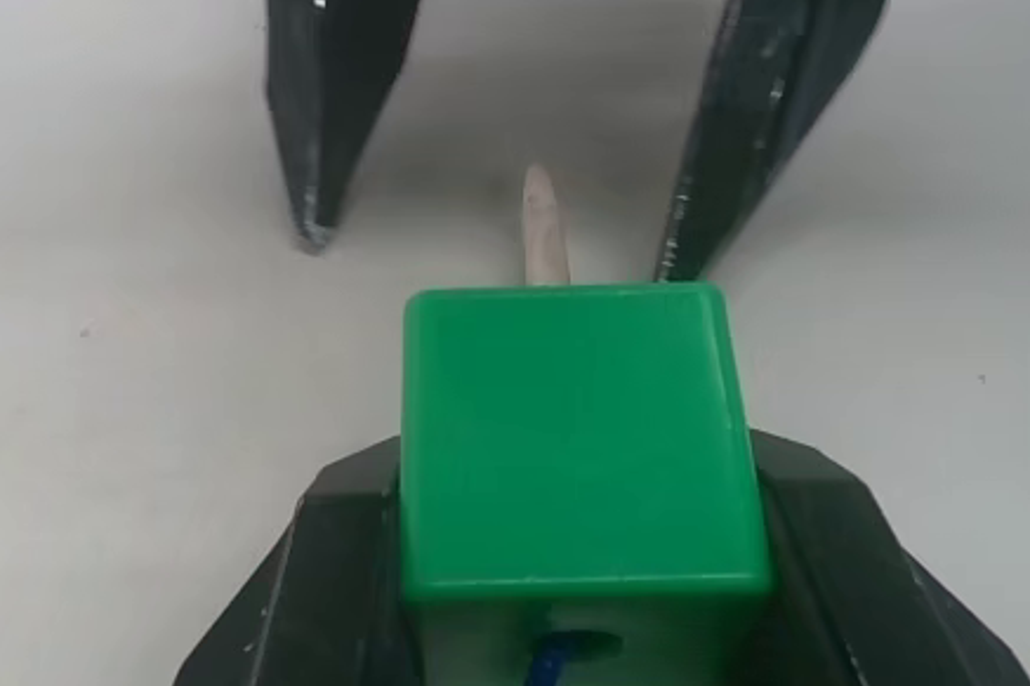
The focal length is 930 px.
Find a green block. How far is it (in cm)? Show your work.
Location: (583, 482)
Edge pixels: (399, 495), (757, 487)
Size in the image = √((757 - 399)² + (495 - 487)²) = 358 px
Physical size ≈ 2.9 cm
Distance = focal length · physical size / size in the image = 930 · 2.9 / 358 = 7.5 cm
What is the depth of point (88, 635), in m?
0.098
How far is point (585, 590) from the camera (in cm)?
6.9
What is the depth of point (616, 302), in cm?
8.3
